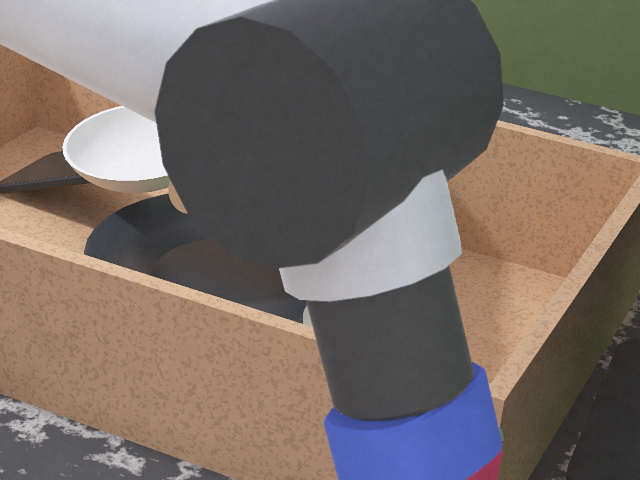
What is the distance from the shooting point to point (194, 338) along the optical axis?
0.917 metres

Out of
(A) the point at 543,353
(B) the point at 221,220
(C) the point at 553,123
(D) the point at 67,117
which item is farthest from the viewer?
(C) the point at 553,123

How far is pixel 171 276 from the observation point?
1.163 m

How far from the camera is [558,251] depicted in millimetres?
1222

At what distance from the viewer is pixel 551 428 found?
3.301 feet

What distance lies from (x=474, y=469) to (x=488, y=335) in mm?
505

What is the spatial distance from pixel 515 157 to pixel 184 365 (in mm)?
398

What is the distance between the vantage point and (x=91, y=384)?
3.183 ft

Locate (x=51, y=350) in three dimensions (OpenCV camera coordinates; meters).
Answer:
(-0.177, 0.073, 0.974)

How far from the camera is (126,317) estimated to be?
93.5 centimetres

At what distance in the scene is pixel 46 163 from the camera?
1.287 m

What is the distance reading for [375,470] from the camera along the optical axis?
0.613 m

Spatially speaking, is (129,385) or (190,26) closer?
(190,26)

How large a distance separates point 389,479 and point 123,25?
0.714 ft

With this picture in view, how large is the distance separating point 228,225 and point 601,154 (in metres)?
0.644

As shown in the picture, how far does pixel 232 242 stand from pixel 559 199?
657mm

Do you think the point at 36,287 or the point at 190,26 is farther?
the point at 36,287

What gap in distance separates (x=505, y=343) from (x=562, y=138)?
7.18 inches

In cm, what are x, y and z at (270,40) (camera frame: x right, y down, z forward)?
(-1.8, -7.4, 54.4)

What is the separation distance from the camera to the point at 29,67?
1371 mm

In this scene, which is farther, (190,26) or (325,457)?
(325,457)

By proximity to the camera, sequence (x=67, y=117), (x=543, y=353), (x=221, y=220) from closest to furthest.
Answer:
(x=221, y=220) < (x=543, y=353) < (x=67, y=117)

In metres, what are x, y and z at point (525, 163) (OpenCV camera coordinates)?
(0.168, -0.062, 1.204)
